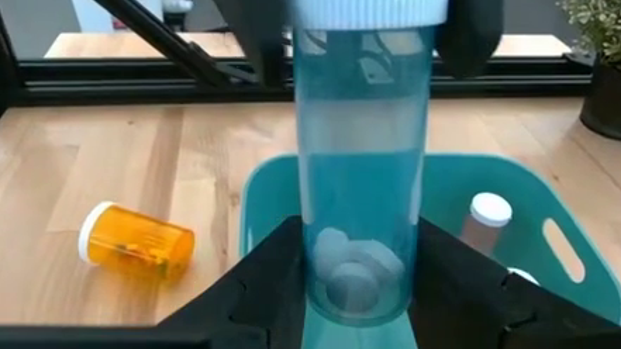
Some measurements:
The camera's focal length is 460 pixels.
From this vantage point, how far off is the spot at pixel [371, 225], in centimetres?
Depth: 8.1 cm.
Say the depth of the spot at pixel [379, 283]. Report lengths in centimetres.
Roughly 8.5 cm.
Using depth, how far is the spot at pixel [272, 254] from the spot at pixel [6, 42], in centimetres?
About 48.2 cm, straight-line.
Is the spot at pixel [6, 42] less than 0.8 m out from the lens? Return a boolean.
true
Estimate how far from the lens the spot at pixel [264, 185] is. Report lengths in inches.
It's roughly 12.0 in from the lens.
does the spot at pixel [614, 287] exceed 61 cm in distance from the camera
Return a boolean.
false
